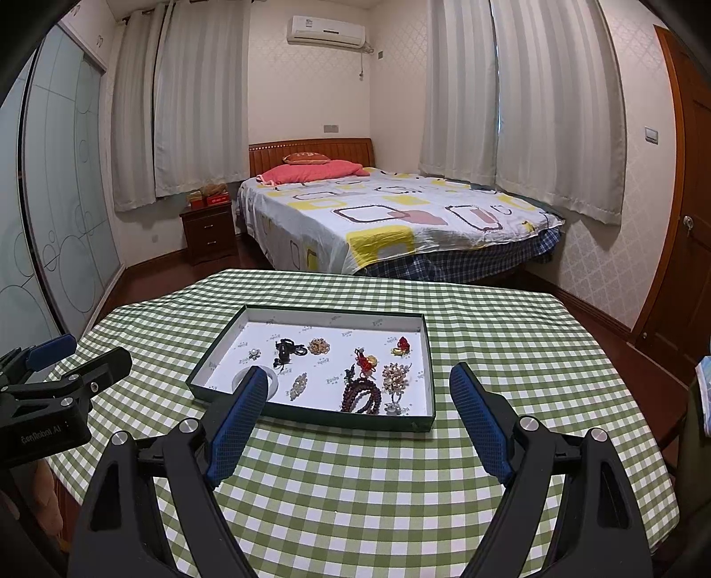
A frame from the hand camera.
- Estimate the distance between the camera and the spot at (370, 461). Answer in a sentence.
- Its depth is about 26.1 centimeters.
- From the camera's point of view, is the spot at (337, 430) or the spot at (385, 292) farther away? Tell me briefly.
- Probably the spot at (385, 292).
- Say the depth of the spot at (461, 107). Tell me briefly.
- Roughly 154.9 centimeters from the viewpoint.
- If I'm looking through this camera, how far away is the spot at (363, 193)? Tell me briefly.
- Maybe 135.5 centimeters.
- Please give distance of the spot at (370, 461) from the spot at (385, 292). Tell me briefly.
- Estimated: 40.9 centimeters.
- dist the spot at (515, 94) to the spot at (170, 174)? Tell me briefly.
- Just about 269.9 centimeters.
